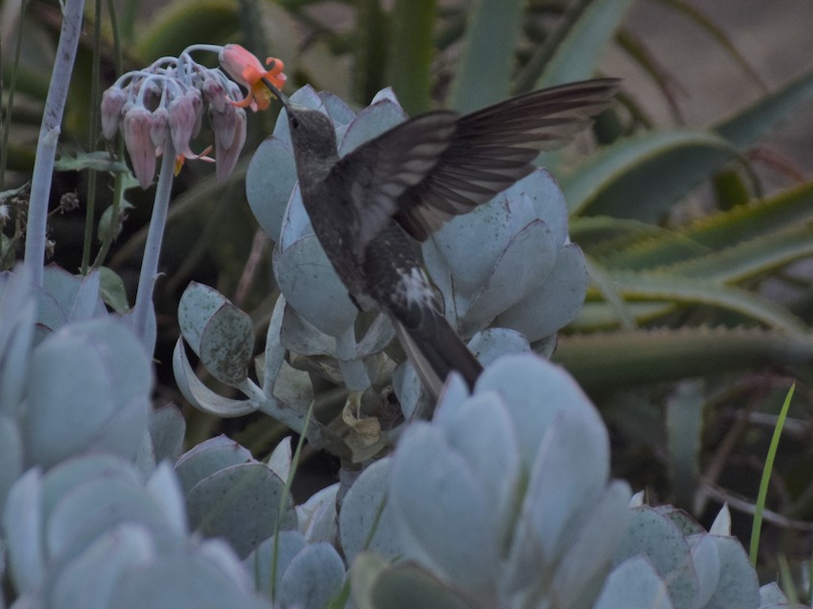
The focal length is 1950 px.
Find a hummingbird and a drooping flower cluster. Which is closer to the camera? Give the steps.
Hummingbird: pixel (422, 202), depth ≈ 107.4 cm
Drooping flower cluster: pixel (184, 108), depth ≈ 95.6 cm
Compare the depths: 95.6 < 107.4
Answer: drooping flower cluster
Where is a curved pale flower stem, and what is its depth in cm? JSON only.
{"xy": [153, 259], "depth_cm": 95.9}
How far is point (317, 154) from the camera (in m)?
1.079
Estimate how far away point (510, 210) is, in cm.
104.1
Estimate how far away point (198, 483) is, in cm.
95.7
